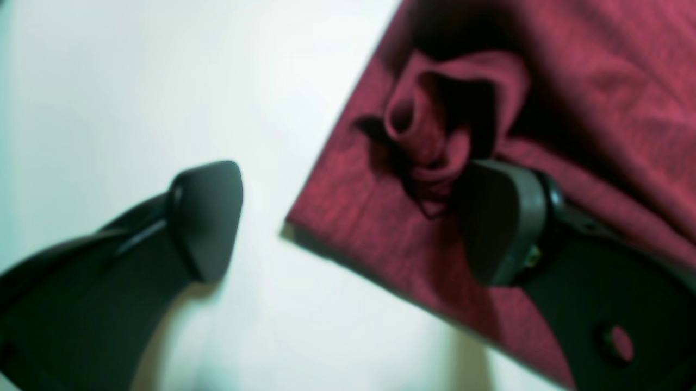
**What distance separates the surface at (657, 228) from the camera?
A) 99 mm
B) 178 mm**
A

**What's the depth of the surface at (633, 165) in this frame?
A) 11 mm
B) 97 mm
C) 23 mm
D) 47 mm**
B

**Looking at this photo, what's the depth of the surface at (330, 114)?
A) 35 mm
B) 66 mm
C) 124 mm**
C

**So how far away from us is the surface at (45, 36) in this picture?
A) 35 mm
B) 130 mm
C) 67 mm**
B

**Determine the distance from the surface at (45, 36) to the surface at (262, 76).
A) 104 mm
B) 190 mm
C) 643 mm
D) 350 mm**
A

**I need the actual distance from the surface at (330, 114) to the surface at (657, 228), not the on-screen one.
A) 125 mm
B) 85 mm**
A

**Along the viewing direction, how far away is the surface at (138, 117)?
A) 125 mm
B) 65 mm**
A

